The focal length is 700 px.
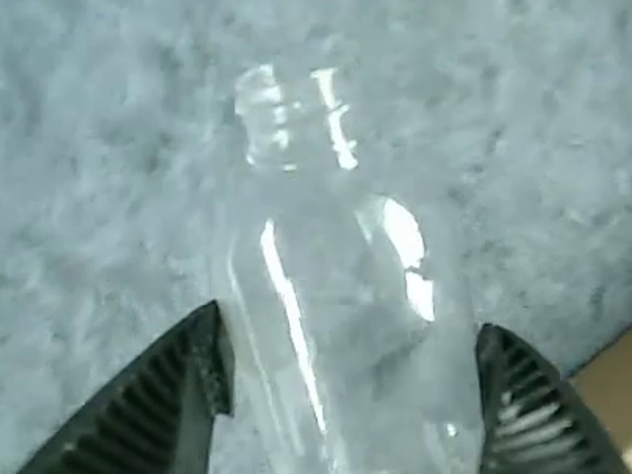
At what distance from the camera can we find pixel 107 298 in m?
0.179

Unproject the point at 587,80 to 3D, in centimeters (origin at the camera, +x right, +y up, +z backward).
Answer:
(8.8, 5.1, -22.7)

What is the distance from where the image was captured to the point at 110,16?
0.172m

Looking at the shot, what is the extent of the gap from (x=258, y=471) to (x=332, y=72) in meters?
0.111

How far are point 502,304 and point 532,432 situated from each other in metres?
0.126

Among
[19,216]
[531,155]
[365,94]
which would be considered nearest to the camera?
[19,216]

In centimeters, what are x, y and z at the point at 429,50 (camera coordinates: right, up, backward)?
(3.3, 5.5, -20.5)

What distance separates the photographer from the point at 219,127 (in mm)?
185

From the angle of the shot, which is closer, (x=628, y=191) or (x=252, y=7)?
(x=252, y=7)

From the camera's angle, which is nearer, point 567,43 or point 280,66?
point 280,66

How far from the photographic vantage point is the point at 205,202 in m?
0.186

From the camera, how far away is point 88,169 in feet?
0.573

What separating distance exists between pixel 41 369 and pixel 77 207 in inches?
1.59

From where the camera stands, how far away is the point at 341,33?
0.638 ft

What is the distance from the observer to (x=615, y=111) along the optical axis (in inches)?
9.13

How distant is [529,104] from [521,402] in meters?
0.137

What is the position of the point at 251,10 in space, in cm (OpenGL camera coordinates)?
(-1.7, 6.0, -18.5)

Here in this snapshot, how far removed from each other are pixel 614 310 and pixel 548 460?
0.160 m

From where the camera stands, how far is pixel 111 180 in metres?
0.177

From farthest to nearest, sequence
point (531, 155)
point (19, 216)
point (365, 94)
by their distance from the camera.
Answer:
point (531, 155)
point (365, 94)
point (19, 216)

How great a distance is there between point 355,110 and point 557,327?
0.325 feet

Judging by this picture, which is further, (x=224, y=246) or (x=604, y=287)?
(x=604, y=287)

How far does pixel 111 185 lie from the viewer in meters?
0.177
